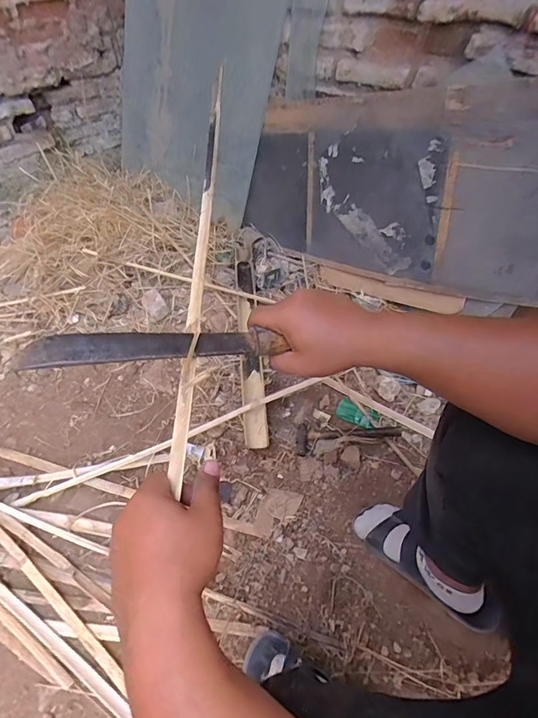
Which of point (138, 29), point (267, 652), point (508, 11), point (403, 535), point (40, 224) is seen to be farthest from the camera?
point (138, 29)

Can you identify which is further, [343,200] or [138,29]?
[138,29]

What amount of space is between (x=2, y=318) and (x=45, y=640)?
0.92m

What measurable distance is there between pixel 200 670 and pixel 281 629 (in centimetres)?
52.9

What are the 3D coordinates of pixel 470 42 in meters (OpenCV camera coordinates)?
(0.466, -0.732, 0.934)

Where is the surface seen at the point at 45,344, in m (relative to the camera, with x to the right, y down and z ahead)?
(-0.196, -0.013, 0.355)

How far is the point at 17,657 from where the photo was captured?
0.66 metres

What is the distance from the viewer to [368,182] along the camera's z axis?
41.29 inches

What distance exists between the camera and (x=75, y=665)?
65.5cm

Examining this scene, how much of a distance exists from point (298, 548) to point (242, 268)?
85.1 centimetres

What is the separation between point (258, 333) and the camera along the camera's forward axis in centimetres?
41.0

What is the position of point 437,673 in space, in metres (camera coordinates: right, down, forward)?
(0.267, 0.499, 0.641)

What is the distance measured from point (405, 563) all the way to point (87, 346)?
25.49 inches

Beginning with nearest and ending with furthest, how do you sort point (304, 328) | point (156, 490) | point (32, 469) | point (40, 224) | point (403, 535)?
1. point (156, 490)
2. point (304, 328)
3. point (403, 535)
4. point (32, 469)
5. point (40, 224)

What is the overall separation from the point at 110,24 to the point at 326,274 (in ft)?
4.36

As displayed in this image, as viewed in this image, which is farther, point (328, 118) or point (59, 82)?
point (59, 82)

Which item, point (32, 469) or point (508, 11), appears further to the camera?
point (508, 11)

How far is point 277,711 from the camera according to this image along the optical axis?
9.68 inches

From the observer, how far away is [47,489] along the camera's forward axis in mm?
854

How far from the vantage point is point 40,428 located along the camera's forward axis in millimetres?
996

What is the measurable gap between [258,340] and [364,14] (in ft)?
3.64

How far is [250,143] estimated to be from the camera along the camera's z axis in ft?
4.45

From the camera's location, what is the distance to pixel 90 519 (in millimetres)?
815
